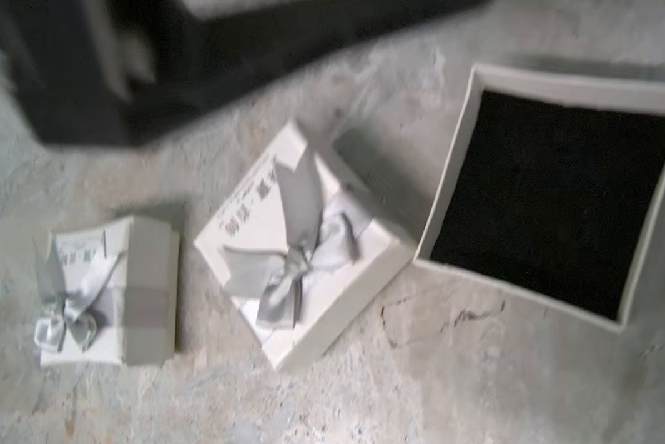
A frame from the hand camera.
Question: what depth is the white lift-off lid box at <627, 100> at
[centimetres] Leave out the unit.
Answer: 14.5

Question: For a 20cm opening, is the white lift-off lid box at <627, 100> narrow enough? Return a boolean.
Answer: true

